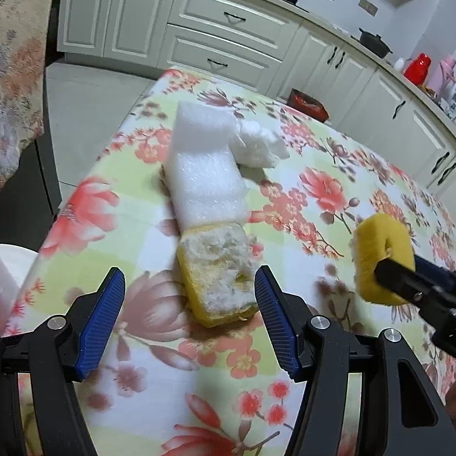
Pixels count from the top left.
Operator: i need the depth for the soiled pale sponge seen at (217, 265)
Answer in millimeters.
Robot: ~159 mm
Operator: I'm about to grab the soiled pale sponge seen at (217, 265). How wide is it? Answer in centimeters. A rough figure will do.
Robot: ~5 cm
